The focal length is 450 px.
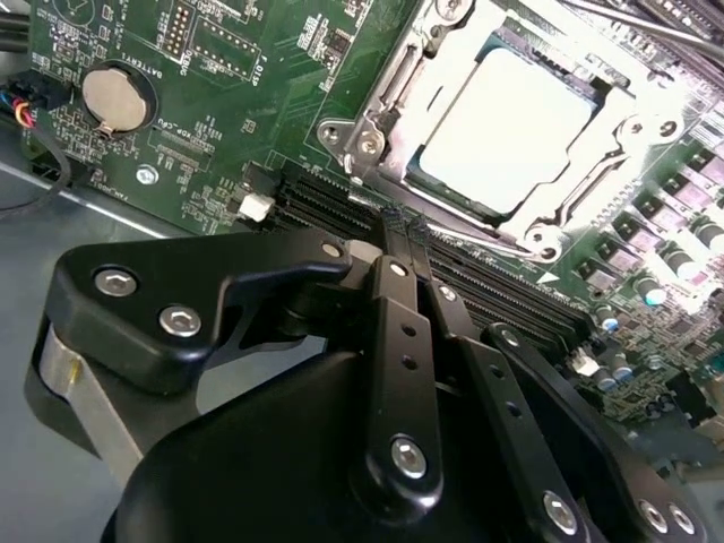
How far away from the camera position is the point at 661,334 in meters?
0.195

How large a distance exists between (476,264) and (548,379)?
76mm

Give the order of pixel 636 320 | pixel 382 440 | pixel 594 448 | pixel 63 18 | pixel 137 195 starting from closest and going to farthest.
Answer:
pixel 382 440 < pixel 594 448 < pixel 63 18 < pixel 137 195 < pixel 636 320

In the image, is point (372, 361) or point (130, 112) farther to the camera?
point (130, 112)

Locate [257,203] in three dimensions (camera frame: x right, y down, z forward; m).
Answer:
(-0.034, -0.022, 0.147)

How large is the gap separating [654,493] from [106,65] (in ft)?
0.585

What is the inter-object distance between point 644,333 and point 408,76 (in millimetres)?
152

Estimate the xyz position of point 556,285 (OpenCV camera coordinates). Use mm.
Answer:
(80, 7, 182)

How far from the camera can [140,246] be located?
0.271 ft

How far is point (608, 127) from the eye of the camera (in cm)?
13.8

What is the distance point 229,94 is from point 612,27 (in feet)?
0.382

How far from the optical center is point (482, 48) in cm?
12.8

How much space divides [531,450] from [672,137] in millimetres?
124

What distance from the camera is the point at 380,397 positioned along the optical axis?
0.071 m

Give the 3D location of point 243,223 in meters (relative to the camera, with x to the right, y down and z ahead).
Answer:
(-0.039, -0.016, 0.152)

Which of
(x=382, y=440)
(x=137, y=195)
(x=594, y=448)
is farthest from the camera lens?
(x=137, y=195)

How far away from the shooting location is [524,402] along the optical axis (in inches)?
3.45

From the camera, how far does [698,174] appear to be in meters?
0.147

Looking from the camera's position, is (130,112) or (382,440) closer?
(382,440)

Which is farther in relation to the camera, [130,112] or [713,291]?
[713,291]

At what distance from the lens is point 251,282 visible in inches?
3.56

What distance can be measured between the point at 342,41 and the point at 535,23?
0.182 ft

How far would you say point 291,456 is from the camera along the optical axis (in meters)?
0.063
